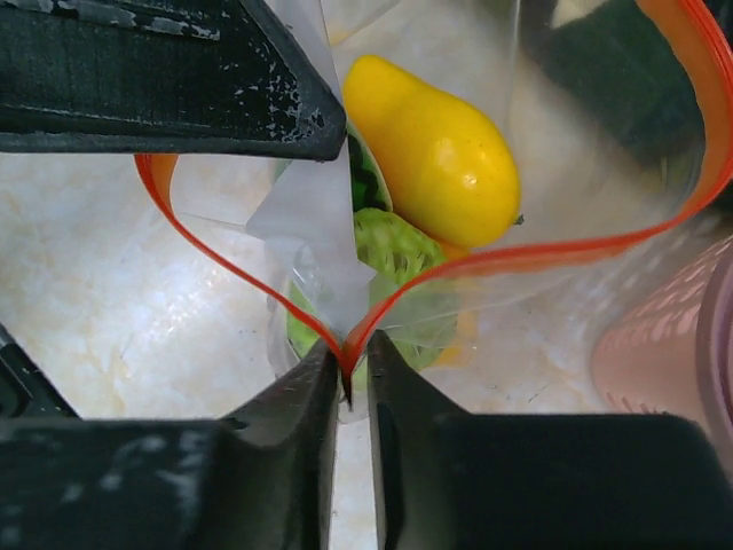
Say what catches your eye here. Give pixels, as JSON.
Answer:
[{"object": "zipper", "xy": [550, 259]}]

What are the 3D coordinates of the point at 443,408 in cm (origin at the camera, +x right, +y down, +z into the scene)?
(1.5, 2.4, 8.4)

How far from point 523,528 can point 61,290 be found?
1.308 feet

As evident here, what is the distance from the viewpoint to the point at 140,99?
90 mm

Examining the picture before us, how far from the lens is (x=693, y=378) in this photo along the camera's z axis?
16.7 centimetres

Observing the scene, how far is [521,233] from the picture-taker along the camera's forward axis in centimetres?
32.0

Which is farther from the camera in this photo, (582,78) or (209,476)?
(582,78)

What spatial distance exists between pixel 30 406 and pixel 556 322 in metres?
0.383

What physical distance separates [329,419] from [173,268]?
0.278 m

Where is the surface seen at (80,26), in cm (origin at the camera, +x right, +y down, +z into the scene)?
(-5.2, -4.6, 8.0)

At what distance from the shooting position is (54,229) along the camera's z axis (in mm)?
353

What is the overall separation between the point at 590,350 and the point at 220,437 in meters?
0.316

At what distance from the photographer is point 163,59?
8.7 centimetres

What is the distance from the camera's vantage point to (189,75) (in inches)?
3.56

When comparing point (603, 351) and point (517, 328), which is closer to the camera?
point (603, 351)

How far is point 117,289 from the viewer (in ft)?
1.113

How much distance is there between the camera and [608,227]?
1.036 ft

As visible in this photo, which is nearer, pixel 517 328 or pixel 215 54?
pixel 215 54
